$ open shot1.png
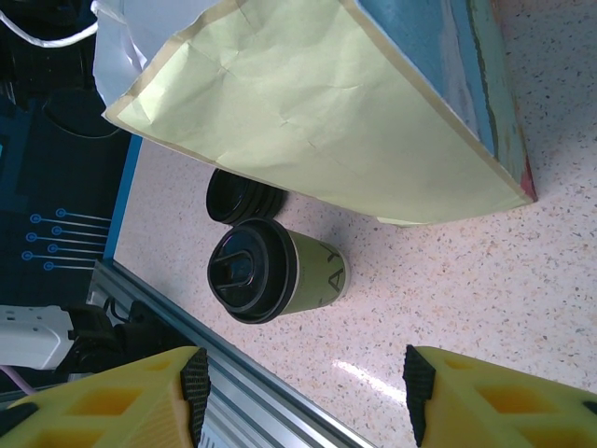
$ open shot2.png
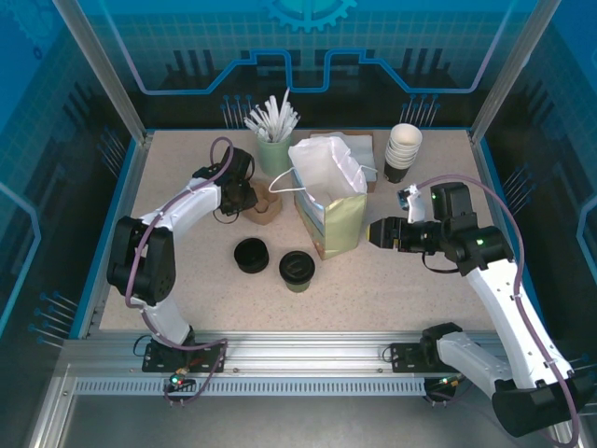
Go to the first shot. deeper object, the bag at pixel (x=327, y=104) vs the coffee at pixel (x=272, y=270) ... the coffee
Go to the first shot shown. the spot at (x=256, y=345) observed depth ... 44 centimetres
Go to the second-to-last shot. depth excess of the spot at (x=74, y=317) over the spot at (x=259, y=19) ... 36 centimetres
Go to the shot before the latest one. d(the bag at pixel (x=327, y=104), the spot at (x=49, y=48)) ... 27 centimetres
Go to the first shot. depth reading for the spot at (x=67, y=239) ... 74 centimetres
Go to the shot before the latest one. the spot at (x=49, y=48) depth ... 28 centimetres
